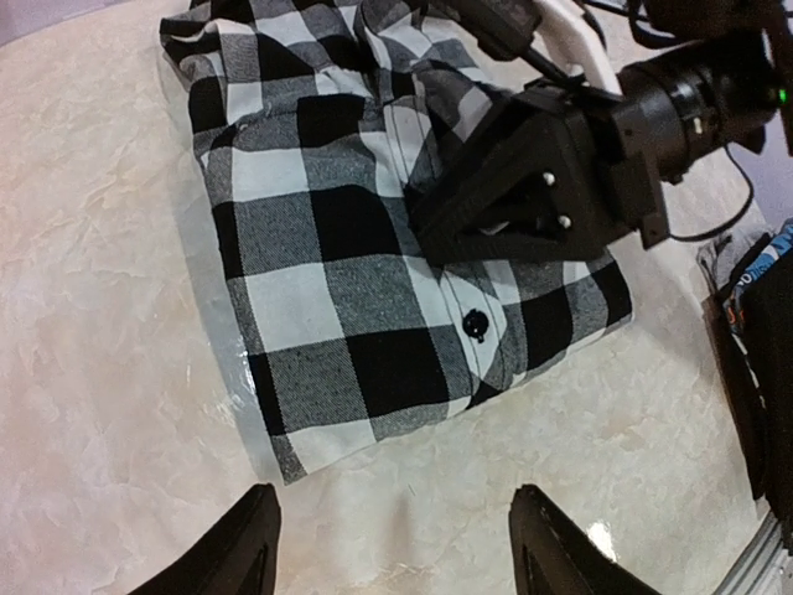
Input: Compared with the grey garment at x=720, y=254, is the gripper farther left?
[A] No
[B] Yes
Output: B
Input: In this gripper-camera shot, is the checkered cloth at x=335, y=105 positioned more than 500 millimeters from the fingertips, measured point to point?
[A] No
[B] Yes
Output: A
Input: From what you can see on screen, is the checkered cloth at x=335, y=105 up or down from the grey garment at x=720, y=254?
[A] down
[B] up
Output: B
